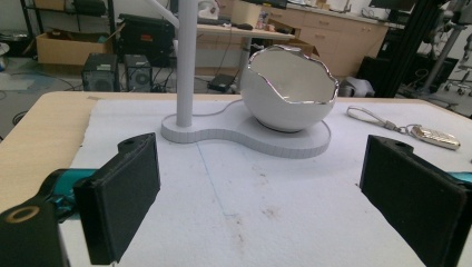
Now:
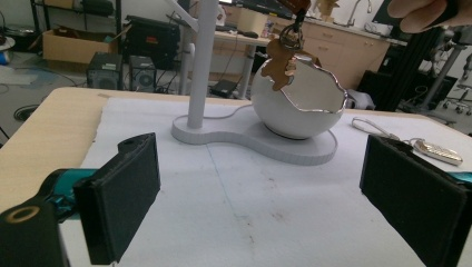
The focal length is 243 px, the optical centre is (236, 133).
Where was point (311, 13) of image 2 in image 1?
[306, 1]
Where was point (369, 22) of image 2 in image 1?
[365, 7]
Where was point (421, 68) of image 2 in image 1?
[420, 51]
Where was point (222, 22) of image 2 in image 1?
[215, 16]
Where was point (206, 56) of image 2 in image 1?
[189, 52]
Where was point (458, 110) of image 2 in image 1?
[460, 92]
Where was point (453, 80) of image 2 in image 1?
[454, 62]
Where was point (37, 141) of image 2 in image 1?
[24, 149]
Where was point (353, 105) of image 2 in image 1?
[353, 92]
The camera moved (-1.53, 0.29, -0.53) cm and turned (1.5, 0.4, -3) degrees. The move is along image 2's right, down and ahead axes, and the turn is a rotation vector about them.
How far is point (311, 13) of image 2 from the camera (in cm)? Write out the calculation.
Same point in image 1: (306, 1)
Lens distortion: small
Corrected for the turn = (306, 1) rotated by (-1.5, -0.4, 3) degrees = (310, 13)
Parallax in x = 310 - 311 = -1 px, too small to triangulate
Estimated depth ≈ 300.0 cm
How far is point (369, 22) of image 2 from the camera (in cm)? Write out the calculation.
Same point in image 1: (365, 7)
Lens distortion: small
Corrected for the turn = (365, 7) rotated by (-1.5, -0.4, 3) degrees = (367, 22)
Parallax in x = 367 - 369 = -2 px, too small to triangulate
Estimated depth ≈ 351.4 cm
